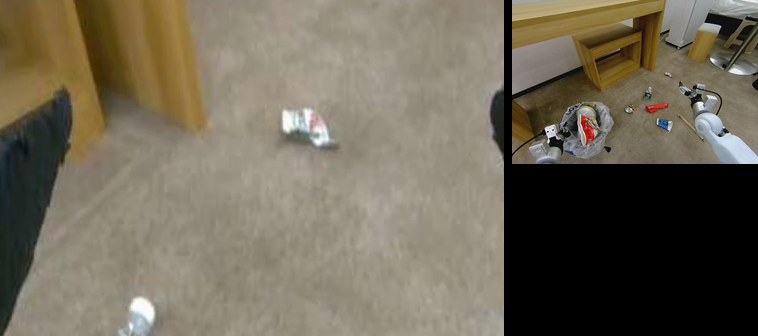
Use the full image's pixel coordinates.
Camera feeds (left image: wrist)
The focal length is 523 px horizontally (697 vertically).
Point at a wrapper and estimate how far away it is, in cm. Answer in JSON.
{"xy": [306, 129], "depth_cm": 80.1}
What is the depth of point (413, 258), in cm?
62.3
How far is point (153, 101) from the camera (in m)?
0.93
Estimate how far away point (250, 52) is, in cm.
103.7
